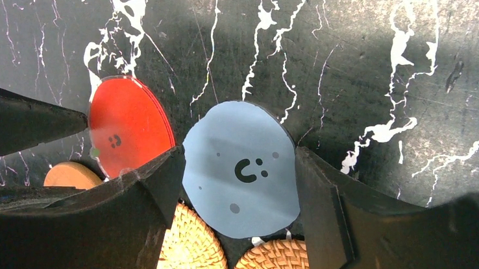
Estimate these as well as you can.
**To centre the orange coaster at column 69, row 174 in the shot, which way should the camera pan, left or right?**
Left.

**If the picture stays fixed, which way must the frame move to put the red coaster at column 132, row 134 in the centre, right or left?**
Left.

